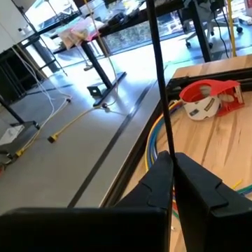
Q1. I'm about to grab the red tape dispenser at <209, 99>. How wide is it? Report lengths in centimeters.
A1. 8.4 centimeters

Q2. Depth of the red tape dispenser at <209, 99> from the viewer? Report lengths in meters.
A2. 0.488 meters

